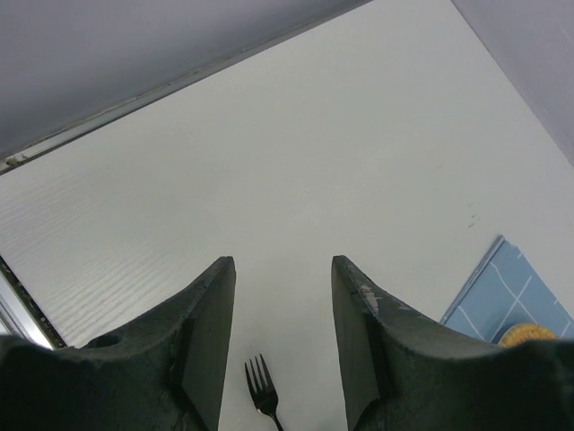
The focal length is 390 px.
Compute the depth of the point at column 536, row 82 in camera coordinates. ~61.1 centimeters
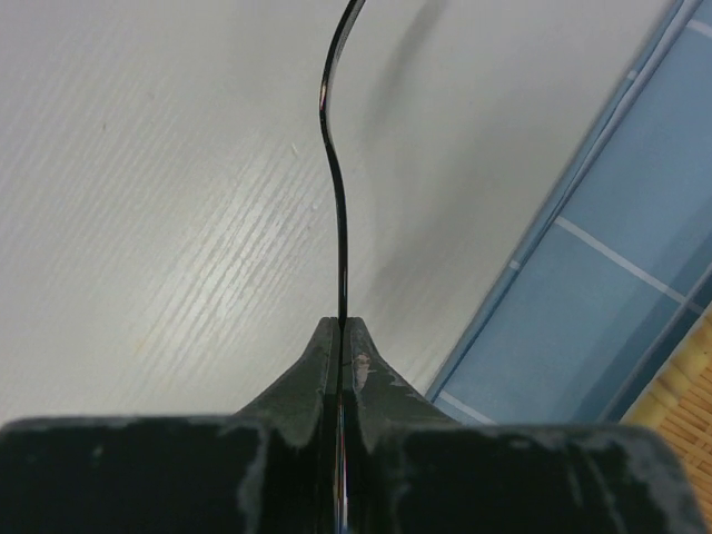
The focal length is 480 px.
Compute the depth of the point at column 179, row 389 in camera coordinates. ~20.1 centimeters
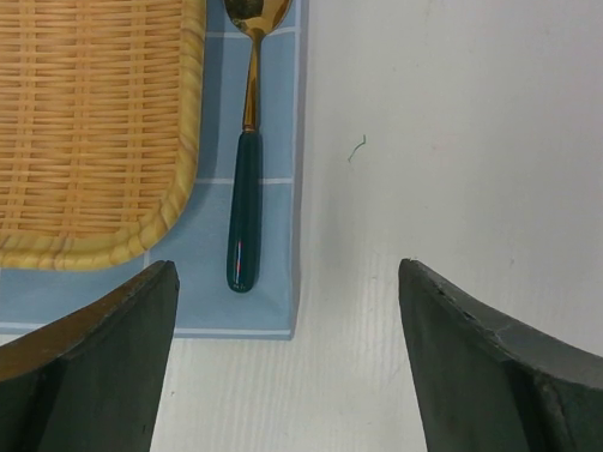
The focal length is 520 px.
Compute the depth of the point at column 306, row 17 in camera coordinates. ~28.5 centimeters
